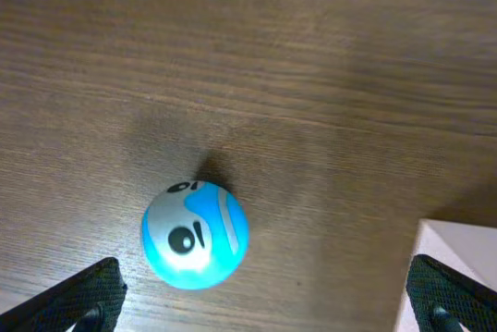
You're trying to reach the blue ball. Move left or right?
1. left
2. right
1
